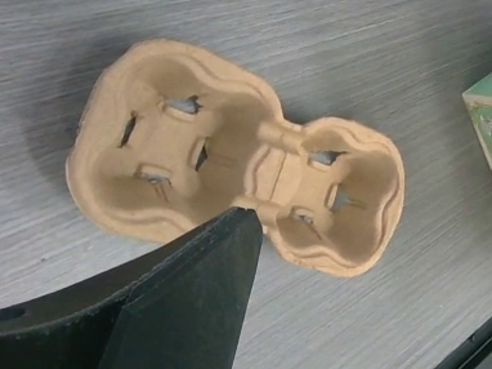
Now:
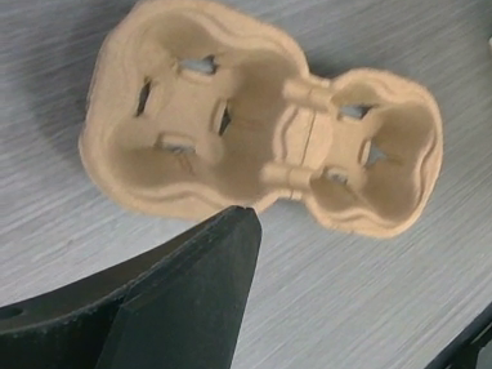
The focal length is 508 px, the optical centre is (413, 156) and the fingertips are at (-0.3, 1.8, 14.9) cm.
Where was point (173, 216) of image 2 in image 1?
[145, 238]
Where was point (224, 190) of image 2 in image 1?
[195, 218]
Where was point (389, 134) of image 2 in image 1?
[355, 181]
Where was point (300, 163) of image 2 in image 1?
[269, 198]
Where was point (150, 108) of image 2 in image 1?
[133, 140]
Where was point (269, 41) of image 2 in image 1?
[249, 87]
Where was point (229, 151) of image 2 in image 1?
[204, 185]
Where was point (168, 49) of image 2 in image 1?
[156, 88]
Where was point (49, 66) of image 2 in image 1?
[46, 95]
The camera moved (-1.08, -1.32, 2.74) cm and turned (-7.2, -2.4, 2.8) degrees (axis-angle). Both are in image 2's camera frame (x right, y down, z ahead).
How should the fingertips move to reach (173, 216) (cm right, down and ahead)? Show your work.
Match in image 1: (145, 238)
Lens distortion: small
Corrected for the turn = (145, 238) rotated by (7.2, 2.4, -2.8) degrees = (178, 184)
Shift in y = 184 − 216 = -32 px
Pixels from centre = 184 − 156 = 28 px
Depth = (focal length × move down − pixels from centre × move ahead) / shift = (508 × (-1.32) − 28 × 2.74) / (-32) = (-670.56 − 76.72) / (-32) = -747.28 / (-32) = 23.4 cm
Right of the camera = (x − centre x) × depth / focal length = (173 − 413) × 23.4 / 508 = -11.1 cm
Down from the camera = (y − centre y) × depth / focal length = (216 − 156) × 23.4 / 508 = 2.8 cm
Offset = (right, down, depth) − fingertips = (-11.1, 2.8, 23.4) − (-0.3, 1.8, 14.9) = (-10.8, 1.0, 8.5) cm
Between the fingers? no
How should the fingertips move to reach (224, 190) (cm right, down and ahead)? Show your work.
Match in image 1: (195, 218)
Lens distortion: small
Corrected for the turn = (195, 218) rotated by (7.2, 2.4, -2.8) degrees = (223, 163)
Shift in y = 163 − 190 = -27 px
Pixels from centre = 163 − 156 = 7 px
Depth = (focal length × move down − pixels from centre × move ahead) / shift = (508 × (-1.32) − 7 × 2.74) / (-27) = (-670.56 − 19.18) / (-27) = -689.74 / (-27) = 25.5 cm
Right of the camera = (x − centre x) × depth / focal length = (224 − 413) × 25.5 / 508 = -9.5 cm
Down from the camera = (y − centre y) × depth / focal length = (190 − 156) × 25.5 / 508 = 1.7 cm
Offset = (right, down, depth) − fingertips = (-9.5, 1.7, 25.5) − (-0.3, 1.8, 14.9) = (-9.2, -0.1, 10.6) cm
Between the fingers? no
